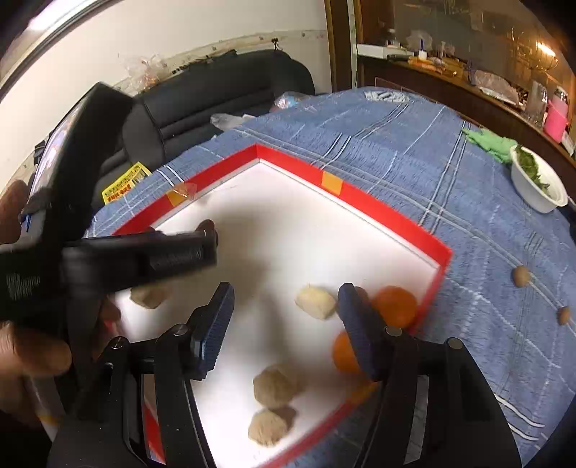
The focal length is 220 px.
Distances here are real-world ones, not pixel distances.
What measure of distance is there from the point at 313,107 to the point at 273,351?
44.7 centimetres

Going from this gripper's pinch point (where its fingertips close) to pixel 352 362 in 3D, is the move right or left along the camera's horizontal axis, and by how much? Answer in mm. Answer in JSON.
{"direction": "right", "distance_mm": 38}

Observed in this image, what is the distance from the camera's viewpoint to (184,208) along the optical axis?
245mm

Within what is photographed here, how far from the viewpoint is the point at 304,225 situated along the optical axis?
0.684 feet

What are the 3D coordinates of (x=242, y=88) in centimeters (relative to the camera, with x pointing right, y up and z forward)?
(-21.7, 75.3, 94.7)

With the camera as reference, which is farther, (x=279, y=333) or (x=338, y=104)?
(x=338, y=104)

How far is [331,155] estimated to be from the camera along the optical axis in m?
0.287

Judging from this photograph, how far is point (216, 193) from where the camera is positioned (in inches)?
10.04

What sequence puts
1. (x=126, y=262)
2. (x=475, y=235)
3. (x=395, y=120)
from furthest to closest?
1. (x=395, y=120)
2. (x=475, y=235)
3. (x=126, y=262)

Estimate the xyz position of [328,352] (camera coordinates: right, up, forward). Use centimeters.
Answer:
(3.0, -8.0, 13.4)

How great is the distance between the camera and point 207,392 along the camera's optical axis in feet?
0.393

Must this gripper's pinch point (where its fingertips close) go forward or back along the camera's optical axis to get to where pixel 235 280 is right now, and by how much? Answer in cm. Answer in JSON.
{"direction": "forward", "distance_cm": 4.8}

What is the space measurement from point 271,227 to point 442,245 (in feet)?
0.509

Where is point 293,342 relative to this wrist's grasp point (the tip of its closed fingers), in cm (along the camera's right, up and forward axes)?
(0.5, -3.8, 1.2)

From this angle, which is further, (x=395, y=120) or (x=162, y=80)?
(x=162, y=80)

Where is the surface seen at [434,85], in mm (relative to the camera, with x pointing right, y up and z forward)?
(550, 547, 531)

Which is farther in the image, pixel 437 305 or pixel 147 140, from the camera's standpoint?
pixel 147 140

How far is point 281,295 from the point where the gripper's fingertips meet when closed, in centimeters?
3.8

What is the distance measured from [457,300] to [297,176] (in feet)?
0.698

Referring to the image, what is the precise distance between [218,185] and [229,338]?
18.6 centimetres

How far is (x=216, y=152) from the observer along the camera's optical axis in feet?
1.054

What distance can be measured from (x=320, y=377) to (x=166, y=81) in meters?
1.295

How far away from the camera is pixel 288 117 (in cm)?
37.7

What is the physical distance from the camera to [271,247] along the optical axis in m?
0.195

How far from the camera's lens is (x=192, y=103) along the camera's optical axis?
2.875 ft

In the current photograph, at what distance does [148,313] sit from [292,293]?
5.11 inches

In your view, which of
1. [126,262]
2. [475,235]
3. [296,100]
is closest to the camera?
[126,262]
